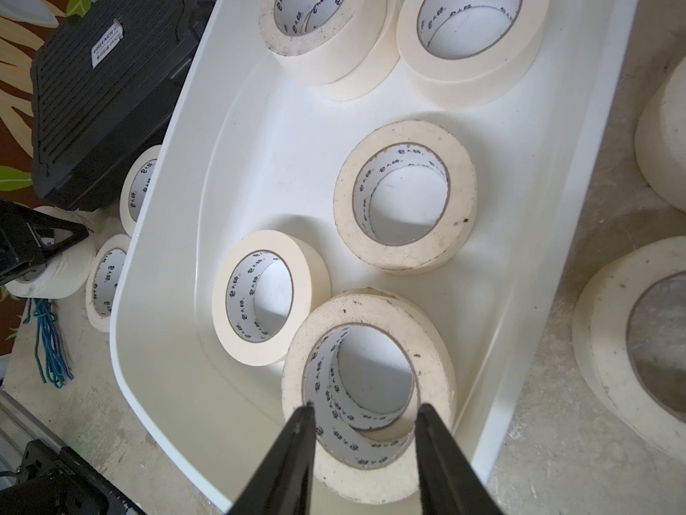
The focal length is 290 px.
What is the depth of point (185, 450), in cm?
21.3
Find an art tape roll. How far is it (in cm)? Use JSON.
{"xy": [256, 346], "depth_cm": 26.1}
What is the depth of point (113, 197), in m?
0.45
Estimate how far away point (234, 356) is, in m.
0.27
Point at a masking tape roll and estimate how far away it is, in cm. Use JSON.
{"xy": [318, 38], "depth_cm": 24.2}
